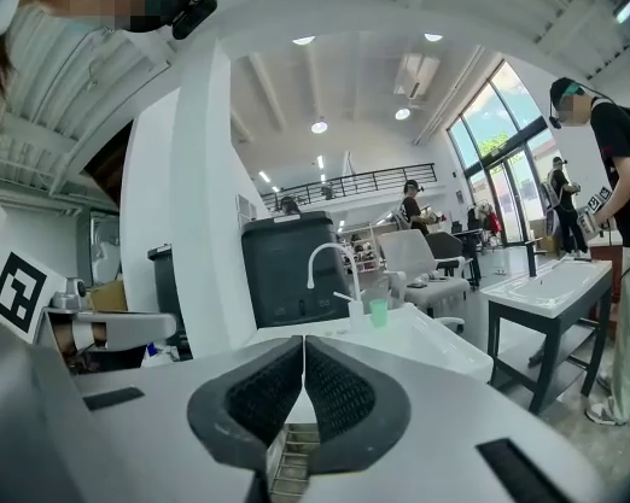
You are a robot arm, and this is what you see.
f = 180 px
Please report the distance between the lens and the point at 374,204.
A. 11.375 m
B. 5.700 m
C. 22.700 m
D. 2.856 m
B
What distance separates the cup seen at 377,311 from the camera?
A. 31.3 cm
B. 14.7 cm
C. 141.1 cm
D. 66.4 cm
D
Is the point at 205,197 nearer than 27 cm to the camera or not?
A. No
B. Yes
A
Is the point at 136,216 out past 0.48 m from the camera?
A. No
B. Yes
B
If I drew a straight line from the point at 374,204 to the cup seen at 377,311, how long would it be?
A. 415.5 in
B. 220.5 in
B
